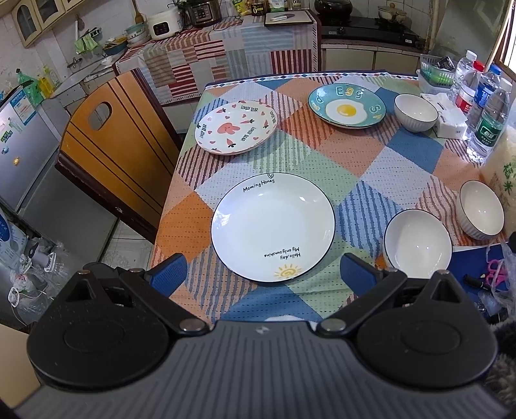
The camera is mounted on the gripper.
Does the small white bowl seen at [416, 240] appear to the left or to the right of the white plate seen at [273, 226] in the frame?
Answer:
right
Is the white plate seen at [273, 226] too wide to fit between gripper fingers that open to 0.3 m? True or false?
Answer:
false
